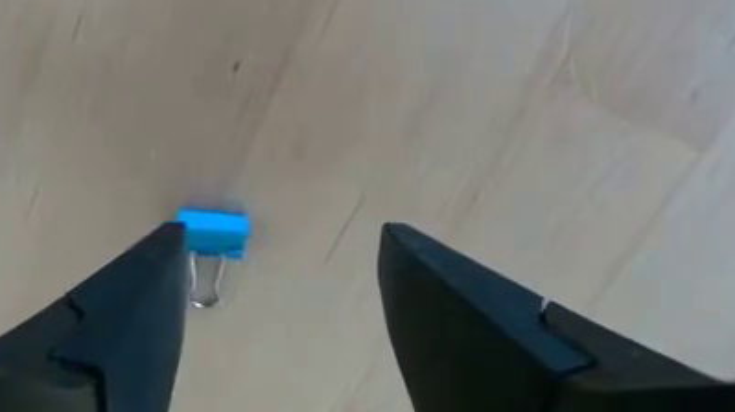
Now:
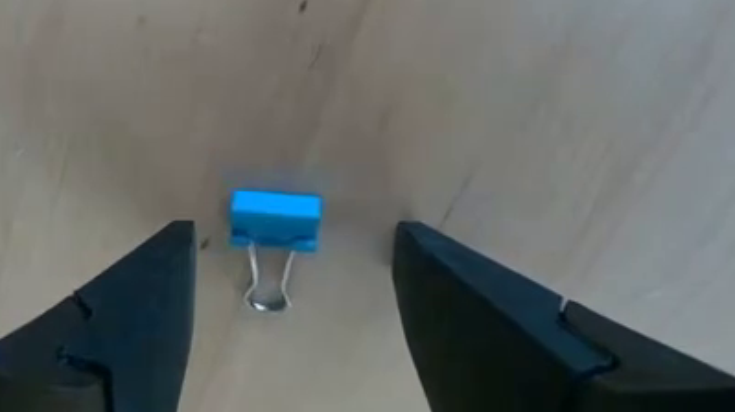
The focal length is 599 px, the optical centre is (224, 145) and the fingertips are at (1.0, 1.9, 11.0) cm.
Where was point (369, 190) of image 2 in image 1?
[285, 206]
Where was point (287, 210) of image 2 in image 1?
[220, 226]
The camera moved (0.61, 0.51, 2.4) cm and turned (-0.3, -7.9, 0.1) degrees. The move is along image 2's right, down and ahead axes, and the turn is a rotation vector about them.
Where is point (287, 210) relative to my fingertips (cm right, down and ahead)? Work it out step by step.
Match in image 1: (220, 226)
Lens distortion: small
Corrected for the turn = (220, 226) rotated by (0.3, 7.9, -0.1) degrees = (303, 223)
Parallax in x = 303 − 287 = 16 px
Pixels from centre = 303 − 224 = 79 px
Depth = (focal length × move right − pixels from centre × move ahead) ÷ parallax = (599 × 0.61 − 79 × 2.4) ÷ 16 = (365.39 − 189.6) ÷ 16 = 175.79 ÷ 16 = 11.0 cm
Right of the camera = (x − centre x) × depth ÷ focal length = (287 − 224) × 11.0 ÷ 599 = 1.2 cm
Down from the camera = (y − centre y) × depth ÷ focal length = (210 − 145) × 11.0 ÷ 599 = 1.2 cm
From the fingertips = (right, down, depth) − fingertips = (1.2, 1.2, 11.0) − (1.0, 1.9, 11.0) = (0.2, -0.7, 0.0) cm
If I closed now, would that point be between the fingertips? yes
